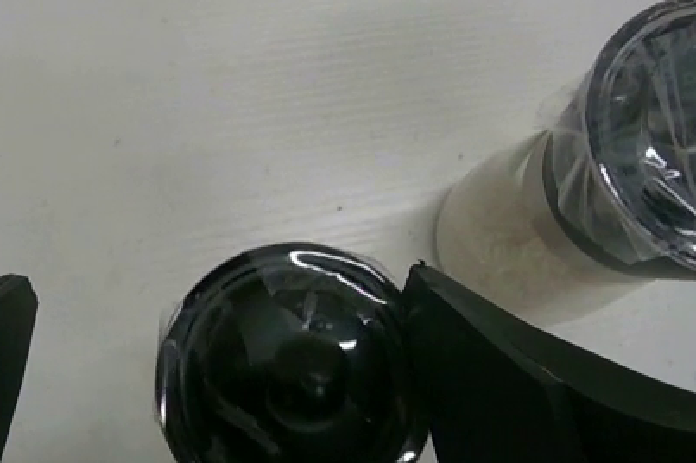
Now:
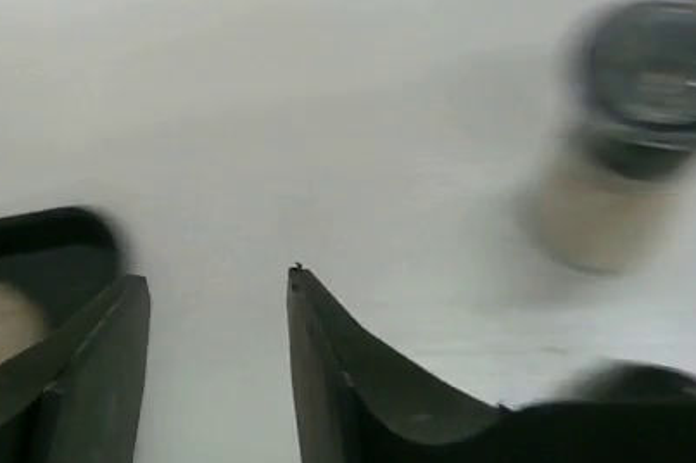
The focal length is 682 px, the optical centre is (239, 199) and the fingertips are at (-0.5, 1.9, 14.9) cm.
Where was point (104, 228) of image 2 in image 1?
out of view
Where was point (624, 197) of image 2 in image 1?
[578, 263]
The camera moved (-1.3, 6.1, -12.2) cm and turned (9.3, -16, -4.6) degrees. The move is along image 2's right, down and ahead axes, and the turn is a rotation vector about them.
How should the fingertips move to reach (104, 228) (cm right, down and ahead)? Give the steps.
In image 1: out of view, so can't triangulate
Estimated depth: about 38.6 cm
Right of the camera = (x - centre x) * depth / focal length = (104 - 239) * 38.6 / 682 = -7.6 cm
Down from the camera = (y - centre y) * depth / focal length = (228 - 199) * 38.6 / 682 = 1.6 cm
Offset = (right, down, depth) - fingertips = (-7.6, 1.6, 38.6) - (-0.5, 1.9, 14.9) = (-7.1, -0.3, 23.7) cm
Between the fingers? no
